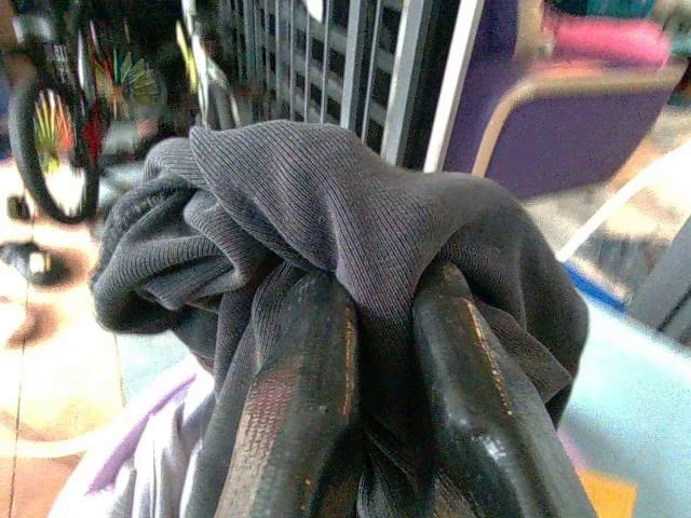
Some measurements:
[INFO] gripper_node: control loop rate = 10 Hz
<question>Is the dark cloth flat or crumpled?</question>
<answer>The dark cloth is crumpled and bunched up.</answer>
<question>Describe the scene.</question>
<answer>Two black gripper fingers are in the foreground with a dark ribbed cloth bunched around their tips. Behind them are a bicycle on the left, a metal grille and a purple panel with a light-coloured frame. The floor on the left is tiled and brightly lit.</answer>
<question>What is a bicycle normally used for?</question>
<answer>It is normally used for riding from place to place.</answer>
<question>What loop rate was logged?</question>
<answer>The logged control loop rate was 10 Hz.</answer>
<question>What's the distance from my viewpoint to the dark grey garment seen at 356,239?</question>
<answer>75 millimetres</answer>
